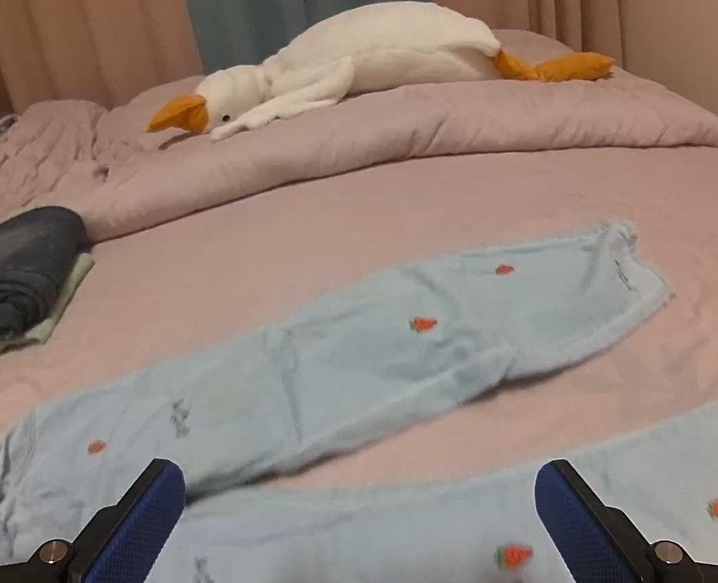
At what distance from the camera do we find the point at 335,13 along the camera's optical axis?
3.662 ft

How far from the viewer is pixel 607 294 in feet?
1.078

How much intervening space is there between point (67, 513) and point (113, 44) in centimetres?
145.0

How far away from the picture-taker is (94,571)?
55 millimetres

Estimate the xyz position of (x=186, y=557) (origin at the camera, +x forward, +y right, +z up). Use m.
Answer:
(0.208, -0.110, -0.163)

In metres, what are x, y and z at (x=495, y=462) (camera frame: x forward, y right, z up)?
(0.236, 0.085, -0.105)

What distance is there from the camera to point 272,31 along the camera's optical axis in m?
1.138

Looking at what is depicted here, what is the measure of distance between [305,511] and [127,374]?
0.774 feet

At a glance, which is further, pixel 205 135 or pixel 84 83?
pixel 84 83

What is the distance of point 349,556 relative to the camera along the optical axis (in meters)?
0.202

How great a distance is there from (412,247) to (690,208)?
386 millimetres

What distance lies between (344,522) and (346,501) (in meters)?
0.014

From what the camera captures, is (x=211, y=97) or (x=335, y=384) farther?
(x=211, y=97)

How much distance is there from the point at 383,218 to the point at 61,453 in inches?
16.46

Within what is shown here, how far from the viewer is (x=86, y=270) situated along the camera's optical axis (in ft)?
1.774

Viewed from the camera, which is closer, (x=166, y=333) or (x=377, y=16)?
(x=166, y=333)

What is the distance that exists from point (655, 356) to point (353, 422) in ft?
0.797

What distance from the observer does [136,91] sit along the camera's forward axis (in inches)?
46.30

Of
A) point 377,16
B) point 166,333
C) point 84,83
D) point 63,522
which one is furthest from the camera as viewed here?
point 84,83

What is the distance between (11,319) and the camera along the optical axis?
40.2 cm

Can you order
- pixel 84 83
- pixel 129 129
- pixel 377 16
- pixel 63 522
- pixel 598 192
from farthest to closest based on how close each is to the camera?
1. pixel 84 83
2. pixel 129 129
3. pixel 377 16
4. pixel 598 192
5. pixel 63 522

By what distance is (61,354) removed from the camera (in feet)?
1.316

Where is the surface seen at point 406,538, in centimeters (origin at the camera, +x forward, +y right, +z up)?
(20.7, 2.7, -13.8)
